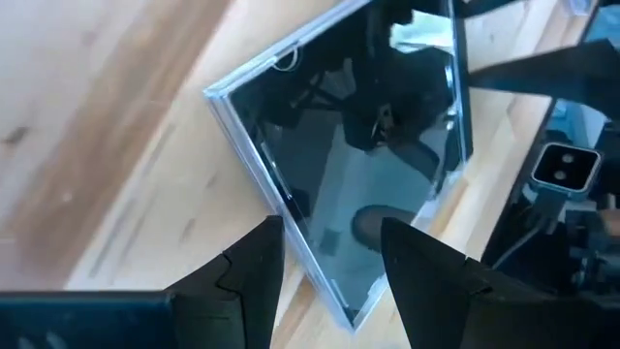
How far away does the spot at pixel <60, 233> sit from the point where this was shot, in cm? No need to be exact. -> approximately 8 centimeters
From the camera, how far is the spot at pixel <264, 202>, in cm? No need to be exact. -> approximately 13 centimeters
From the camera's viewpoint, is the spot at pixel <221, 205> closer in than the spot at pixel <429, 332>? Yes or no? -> no
